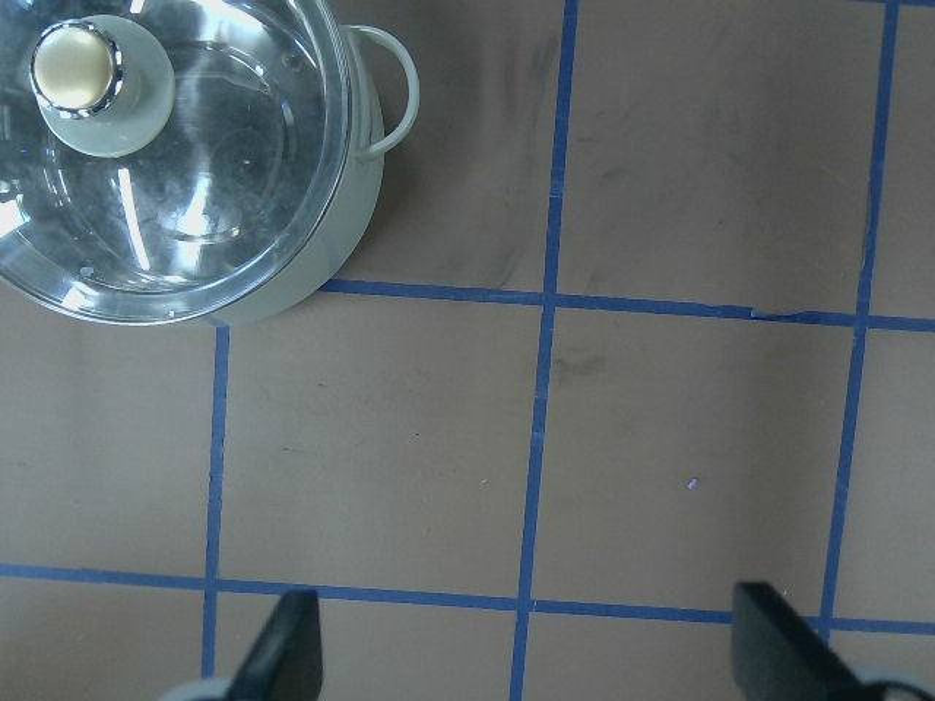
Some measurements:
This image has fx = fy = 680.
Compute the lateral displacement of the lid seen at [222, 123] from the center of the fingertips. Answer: Estimate: 6.3in left.
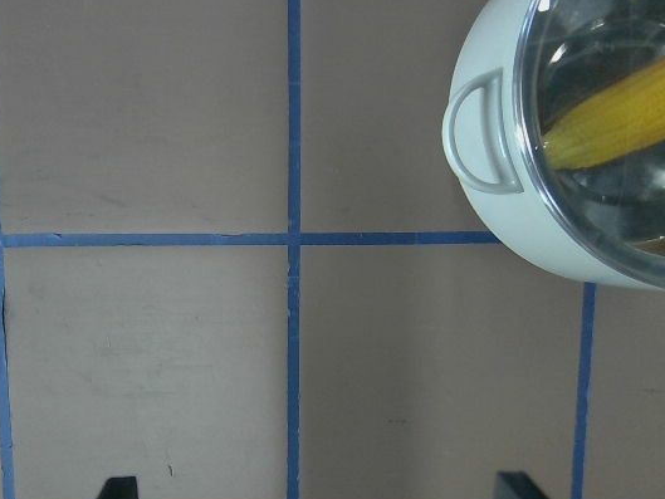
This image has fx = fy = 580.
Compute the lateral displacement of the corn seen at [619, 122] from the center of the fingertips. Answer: Estimate: 8.4in right.
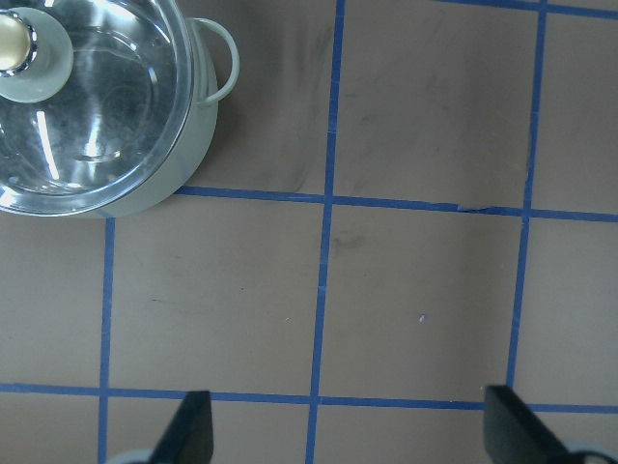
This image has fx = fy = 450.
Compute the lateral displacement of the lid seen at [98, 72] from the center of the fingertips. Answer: Estimate: 8.0in left.
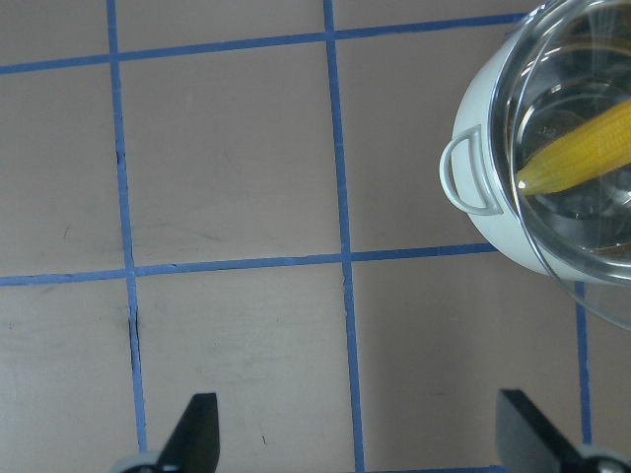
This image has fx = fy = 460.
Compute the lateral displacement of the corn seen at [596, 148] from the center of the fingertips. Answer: Estimate: 8.7in right.
